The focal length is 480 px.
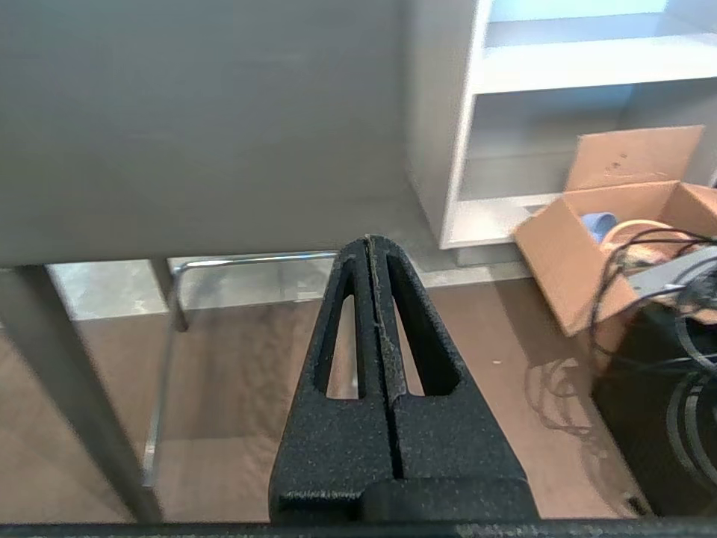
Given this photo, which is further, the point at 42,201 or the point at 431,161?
the point at 431,161

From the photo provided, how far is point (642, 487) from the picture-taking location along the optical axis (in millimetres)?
763

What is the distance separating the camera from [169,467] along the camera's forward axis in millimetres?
781

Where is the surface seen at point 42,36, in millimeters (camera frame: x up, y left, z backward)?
(133, 180, -261)

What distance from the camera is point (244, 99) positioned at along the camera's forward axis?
30.0 centimetres

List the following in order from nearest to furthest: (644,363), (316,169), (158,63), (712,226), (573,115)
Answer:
(158,63), (316,169), (644,363), (712,226), (573,115)

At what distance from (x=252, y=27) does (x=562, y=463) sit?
804 millimetres

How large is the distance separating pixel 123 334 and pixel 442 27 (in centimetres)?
87.4

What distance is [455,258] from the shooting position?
1.152m

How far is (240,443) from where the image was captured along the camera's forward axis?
81.4 cm

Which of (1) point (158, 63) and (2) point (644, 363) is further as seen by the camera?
(2) point (644, 363)

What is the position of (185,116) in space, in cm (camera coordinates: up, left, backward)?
(9.8, 11.2, -30.2)

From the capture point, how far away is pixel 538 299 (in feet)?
3.493

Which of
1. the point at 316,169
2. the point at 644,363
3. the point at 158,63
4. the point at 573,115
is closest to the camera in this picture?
the point at 158,63

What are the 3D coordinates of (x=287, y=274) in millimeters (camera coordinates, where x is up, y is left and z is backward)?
(-13, 169, -1116)

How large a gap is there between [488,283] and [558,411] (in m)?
0.323

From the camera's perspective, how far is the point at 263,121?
311 mm

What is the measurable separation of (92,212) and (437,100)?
76.2 centimetres

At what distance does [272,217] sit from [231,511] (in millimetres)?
576

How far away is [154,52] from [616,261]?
786mm

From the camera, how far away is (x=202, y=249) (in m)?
0.377

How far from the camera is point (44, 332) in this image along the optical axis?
43.1 cm

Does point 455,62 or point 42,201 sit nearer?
point 42,201
